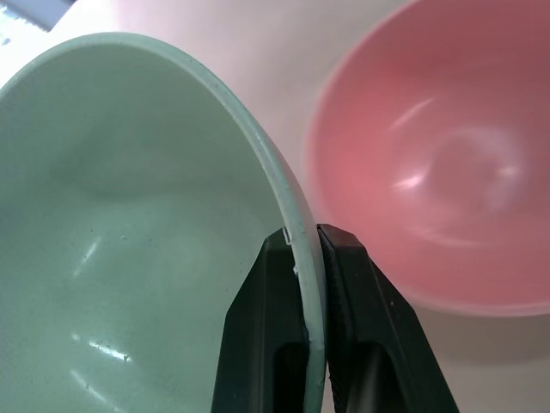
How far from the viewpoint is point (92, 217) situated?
14.2 centimetres

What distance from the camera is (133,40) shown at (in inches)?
3.13

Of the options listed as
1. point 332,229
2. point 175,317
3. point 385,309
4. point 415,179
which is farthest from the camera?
point 415,179

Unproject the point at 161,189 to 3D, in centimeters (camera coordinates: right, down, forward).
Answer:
(-4.3, -0.7, 13.0)

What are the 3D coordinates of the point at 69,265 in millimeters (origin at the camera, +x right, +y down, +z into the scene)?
(-90, 25, 146)

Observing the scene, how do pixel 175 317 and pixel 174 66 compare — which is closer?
pixel 174 66

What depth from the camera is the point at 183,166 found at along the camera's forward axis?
0.12m

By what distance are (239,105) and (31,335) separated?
0.14 m

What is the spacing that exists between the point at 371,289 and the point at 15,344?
6.25 inches

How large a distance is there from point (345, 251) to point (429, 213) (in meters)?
0.12

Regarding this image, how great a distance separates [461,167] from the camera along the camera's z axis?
17.3 cm

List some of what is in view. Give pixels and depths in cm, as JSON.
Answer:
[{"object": "pink bowl", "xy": [439, 172], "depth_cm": 17.7}]

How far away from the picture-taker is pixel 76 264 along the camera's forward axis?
145 millimetres

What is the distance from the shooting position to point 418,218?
175mm

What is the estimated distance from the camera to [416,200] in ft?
0.59

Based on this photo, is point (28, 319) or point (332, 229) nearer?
point (332, 229)

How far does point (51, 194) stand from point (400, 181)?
167mm

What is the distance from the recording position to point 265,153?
0.07 meters
